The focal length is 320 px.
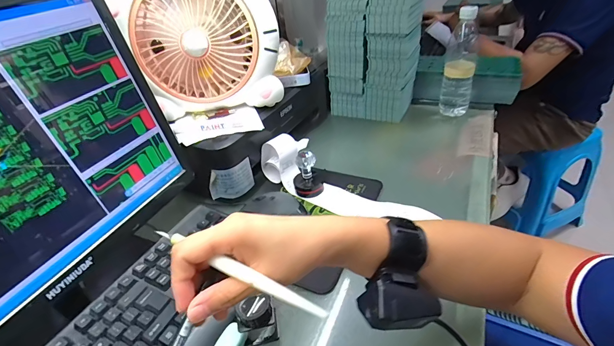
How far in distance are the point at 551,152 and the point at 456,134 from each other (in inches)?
21.50

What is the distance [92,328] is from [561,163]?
134.4 cm

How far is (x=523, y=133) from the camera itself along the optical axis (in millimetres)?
1025

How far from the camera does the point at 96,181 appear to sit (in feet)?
1.317

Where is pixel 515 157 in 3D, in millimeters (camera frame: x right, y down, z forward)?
(744, -56, 1139)

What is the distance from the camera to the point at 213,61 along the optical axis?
528 mm

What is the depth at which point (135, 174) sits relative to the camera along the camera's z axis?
447 mm

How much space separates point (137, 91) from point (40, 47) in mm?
115

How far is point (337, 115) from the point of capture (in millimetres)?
817

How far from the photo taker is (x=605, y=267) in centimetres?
24.7

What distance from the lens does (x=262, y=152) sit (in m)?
0.608

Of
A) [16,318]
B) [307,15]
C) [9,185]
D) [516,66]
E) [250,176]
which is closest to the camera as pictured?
[9,185]

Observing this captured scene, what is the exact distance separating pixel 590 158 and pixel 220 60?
128.2cm

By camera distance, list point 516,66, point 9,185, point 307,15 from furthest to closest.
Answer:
point 307,15 → point 516,66 → point 9,185

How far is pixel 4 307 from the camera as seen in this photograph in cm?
33.1

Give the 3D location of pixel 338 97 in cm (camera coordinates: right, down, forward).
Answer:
(7.9, -18.7, 79.1)

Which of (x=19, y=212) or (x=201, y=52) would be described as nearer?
(x=19, y=212)

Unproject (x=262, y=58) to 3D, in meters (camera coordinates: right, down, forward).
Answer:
(-0.076, -0.194, 0.539)

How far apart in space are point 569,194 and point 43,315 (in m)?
1.695

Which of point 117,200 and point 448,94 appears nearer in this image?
point 117,200

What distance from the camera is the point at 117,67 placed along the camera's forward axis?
418 millimetres

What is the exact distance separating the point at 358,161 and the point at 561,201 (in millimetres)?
1104

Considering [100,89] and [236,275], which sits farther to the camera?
[100,89]
